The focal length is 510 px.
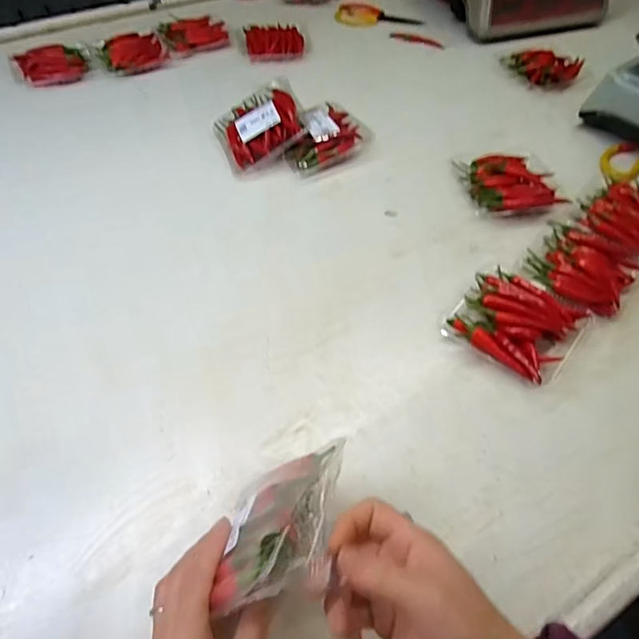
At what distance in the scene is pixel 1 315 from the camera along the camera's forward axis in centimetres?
55.4

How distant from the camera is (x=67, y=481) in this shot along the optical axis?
436 mm

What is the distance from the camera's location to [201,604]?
0.313 metres

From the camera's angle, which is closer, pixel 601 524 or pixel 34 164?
pixel 601 524

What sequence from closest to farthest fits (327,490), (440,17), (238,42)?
(327,490)
(238,42)
(440,17)

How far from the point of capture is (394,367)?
1.665 ft

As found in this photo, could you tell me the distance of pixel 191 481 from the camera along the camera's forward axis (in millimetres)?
442

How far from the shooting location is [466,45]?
0.968m

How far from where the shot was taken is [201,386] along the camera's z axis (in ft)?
1.635

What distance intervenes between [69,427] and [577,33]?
119.2 centimetres

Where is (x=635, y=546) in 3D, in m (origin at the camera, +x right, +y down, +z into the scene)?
(0.254, 0.183, 0.409)

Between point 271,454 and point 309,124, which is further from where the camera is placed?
point 309,124

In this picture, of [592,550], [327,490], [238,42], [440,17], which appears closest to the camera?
[327,490]

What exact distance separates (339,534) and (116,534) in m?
0.214

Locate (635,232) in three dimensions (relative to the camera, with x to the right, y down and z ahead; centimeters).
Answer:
(37.9, -10.4, 60.9)

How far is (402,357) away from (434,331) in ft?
0.154

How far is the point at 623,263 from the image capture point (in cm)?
60.3

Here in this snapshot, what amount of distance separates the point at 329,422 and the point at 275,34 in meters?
0.773

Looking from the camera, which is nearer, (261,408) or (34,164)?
(261,408)

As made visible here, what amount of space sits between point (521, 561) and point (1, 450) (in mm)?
446

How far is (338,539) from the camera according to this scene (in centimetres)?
30.8

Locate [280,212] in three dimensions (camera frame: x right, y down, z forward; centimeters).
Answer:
(-5.1, -14.2, 67.0)

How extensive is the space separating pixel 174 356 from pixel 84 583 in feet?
0.692
